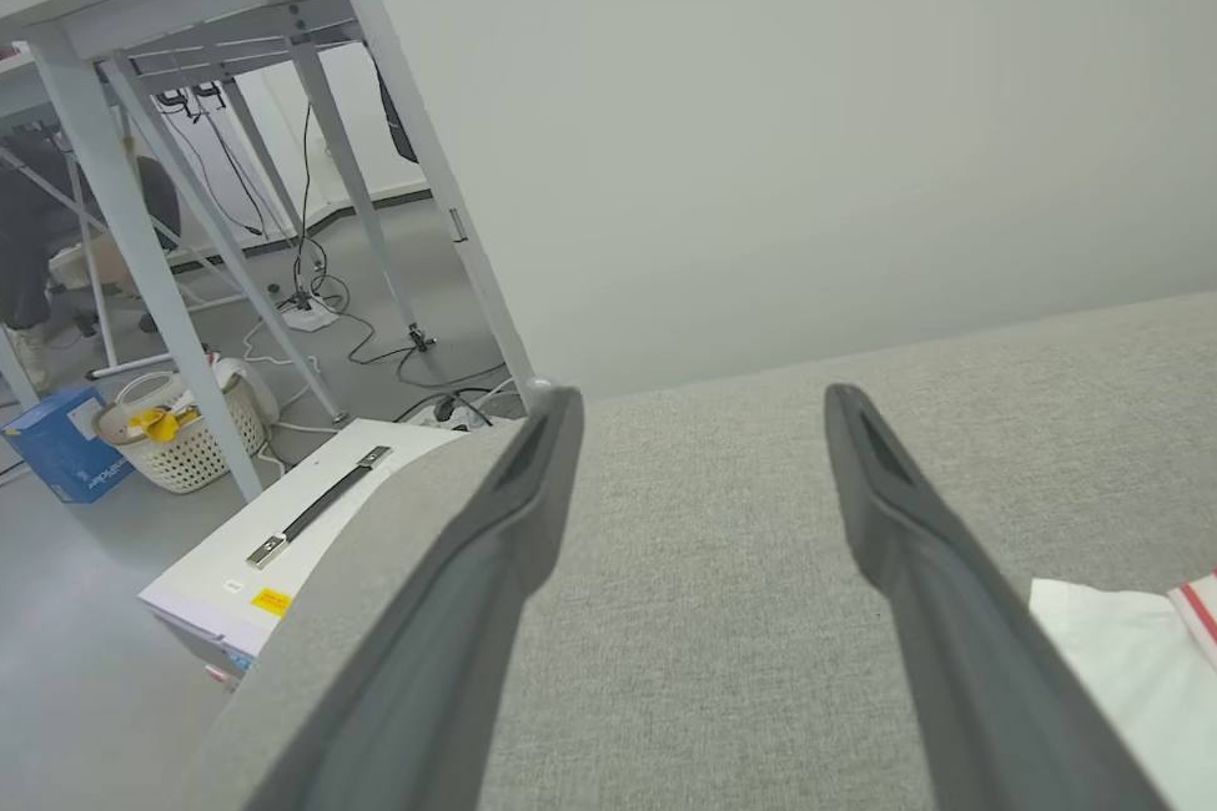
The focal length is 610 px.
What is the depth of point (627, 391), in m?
0.675
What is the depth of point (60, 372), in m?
1.691
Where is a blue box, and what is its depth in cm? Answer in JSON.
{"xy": [50, 436], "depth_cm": 104.2}
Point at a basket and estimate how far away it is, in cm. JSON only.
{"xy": [184, 463], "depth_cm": 101.0}
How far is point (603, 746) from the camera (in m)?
0.210
